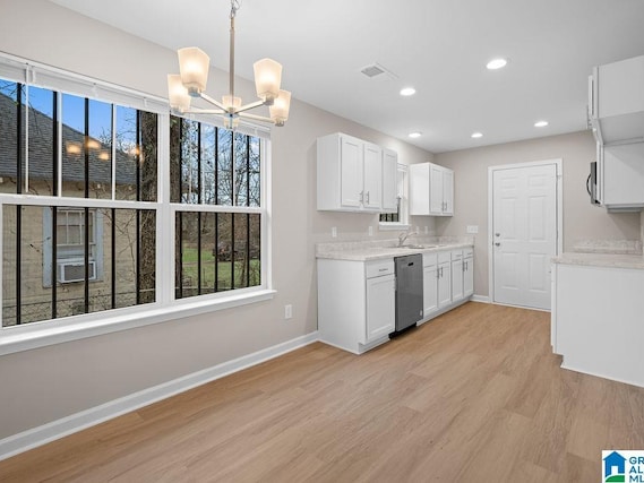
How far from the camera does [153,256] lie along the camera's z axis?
259 centimetres

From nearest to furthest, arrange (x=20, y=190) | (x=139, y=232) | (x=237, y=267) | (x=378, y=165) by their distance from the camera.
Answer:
(x=20, y=190)
(x=139, y=232)
(x=237, y=267)
(x=378, y=165)

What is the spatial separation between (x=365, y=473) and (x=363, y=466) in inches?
2.0

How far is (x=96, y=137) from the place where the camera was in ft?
7.70

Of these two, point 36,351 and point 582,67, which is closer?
point 36,351

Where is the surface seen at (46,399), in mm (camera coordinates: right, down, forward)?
(-1621, 934, 2014)

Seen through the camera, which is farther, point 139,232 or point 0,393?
point 139,232

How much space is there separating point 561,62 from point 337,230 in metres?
2.54

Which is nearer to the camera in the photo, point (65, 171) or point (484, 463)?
point (484, 463)

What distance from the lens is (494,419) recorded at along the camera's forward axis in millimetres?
2168

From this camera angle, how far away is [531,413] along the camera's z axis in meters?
2.23

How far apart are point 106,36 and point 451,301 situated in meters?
4.74

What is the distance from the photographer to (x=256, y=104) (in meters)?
1.66

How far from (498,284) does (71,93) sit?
5632 millimetres

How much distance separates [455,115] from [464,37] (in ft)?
5.77

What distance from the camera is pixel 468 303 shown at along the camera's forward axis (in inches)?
213

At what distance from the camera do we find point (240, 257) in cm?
322

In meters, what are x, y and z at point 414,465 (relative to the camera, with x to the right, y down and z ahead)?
(0.48, 1.17, 1.76)

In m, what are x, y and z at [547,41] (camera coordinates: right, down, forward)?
(1.62, -1.44, 2.42)

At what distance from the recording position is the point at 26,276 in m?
2.09

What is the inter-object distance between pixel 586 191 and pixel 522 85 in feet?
7.84

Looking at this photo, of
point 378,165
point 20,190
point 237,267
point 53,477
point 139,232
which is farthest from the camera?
point 378,165

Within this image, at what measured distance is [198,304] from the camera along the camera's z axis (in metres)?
2.73
